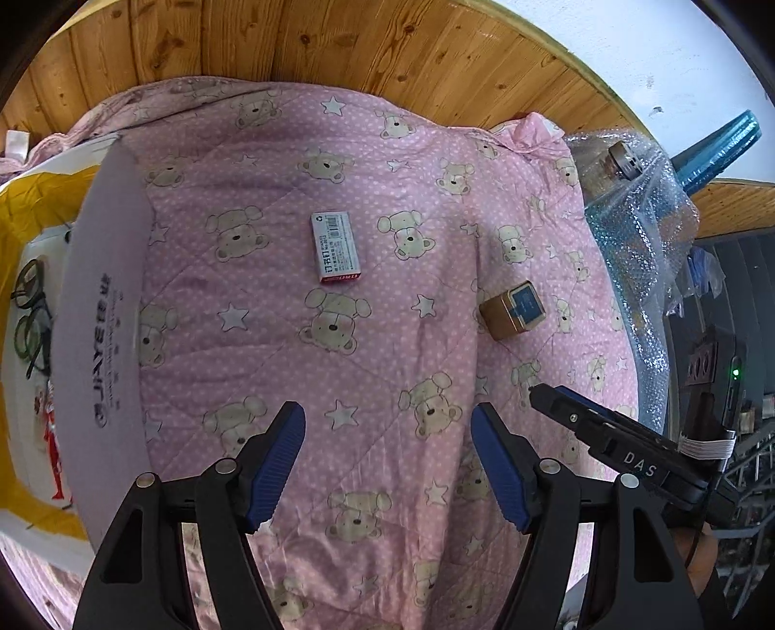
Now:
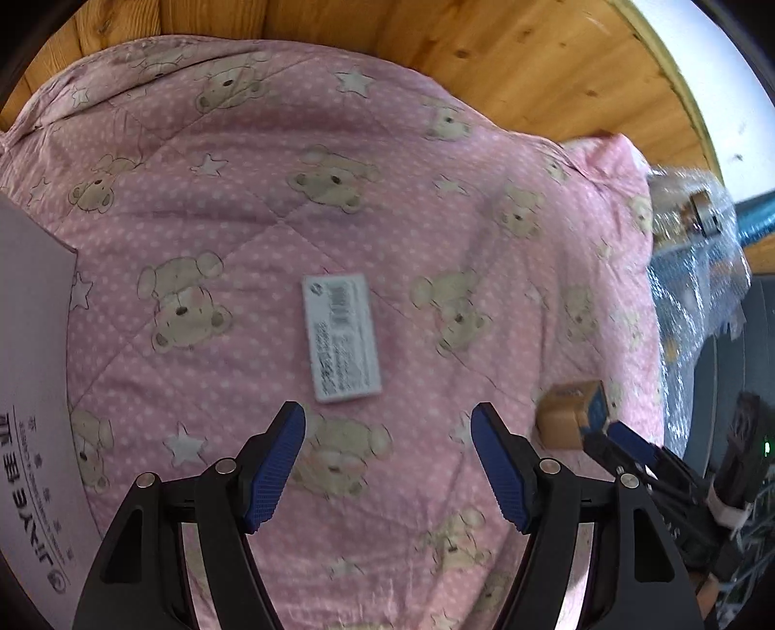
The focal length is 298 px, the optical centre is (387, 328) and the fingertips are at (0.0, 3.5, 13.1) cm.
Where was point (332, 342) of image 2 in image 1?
[330, 246]
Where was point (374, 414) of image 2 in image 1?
[358, 292]
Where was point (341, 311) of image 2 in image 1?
[334, 229]
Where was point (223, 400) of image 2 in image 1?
[261, 285]
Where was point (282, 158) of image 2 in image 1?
[293, 155]
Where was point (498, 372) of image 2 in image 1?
[443, 273]
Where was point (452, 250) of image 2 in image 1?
[403, 201]
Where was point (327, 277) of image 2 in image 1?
[325, 213]
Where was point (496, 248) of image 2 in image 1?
[436, 201]
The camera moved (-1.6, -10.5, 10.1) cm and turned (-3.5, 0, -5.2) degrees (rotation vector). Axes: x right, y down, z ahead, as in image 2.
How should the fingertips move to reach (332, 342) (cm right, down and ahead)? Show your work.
In image 1: (330, 246)
Lens distortion: small
With the camera's turn undone = (330, 246) rotated by (3.5, 0, 5.2) degrees = (338, 221)
Parallax in y = 221 - 342 = -121 px
Pixels from centre = 221 - 328 = -107 px
Depth = (focal length × move down - pixels from centre × move ahead) / parallax = (298 × (-10.5) - (-107) × 10.1) / (-121) = (-3129 - (-1080.7)) / (-121) = -2048.3 / (-121) = 16.9 cm
Right of the camera = (x - centre x) × depth / focal length = (332 - 387) × 16.9 / 298 = -3.1 cm
Down from the camera = (y - centre y) × depth / focal length = (342 - 328) × 16.9 / 298 = 0.8 cm
Offset = (right, down, depth) - fingertips = (-3.1, 0.8, 16.9) - (0.0, 3.5, 13.1) = (-3.1, -2.7, 3.8) cm
Would closing now pinch that exact spot? no
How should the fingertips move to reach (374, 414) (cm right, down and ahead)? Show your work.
In image 1: (358, 292)
Lens distortion: small
With the camera's turn undone = (358, 292) rotated by (3.5, 0, 5.2) degrees = (362, 271)
Parallax in y = 271 - 414 = -143 px
Pixels from centre = 271 - 328 = -57 px
Depth = (focal length × move down - pixels from centre × move ahead) / parallax = (298 × (-10.5) - (-57) × 10.1) / (-143) = (-3129 - (-575.7)) / (-143) = -2553.3 / (-143) = 17.9 cm
Right of the camera ≈ -0.8 cm
Down from the camera ≈ 5.3 cm
Offset = (right, down, depth) - fingertips = (-0.8, 5.3, 17.9) - (0.0, 3.5, 13.1) = (-0.8, 1.8, 4.8) cm
Would closing now pinch that exact spot? no
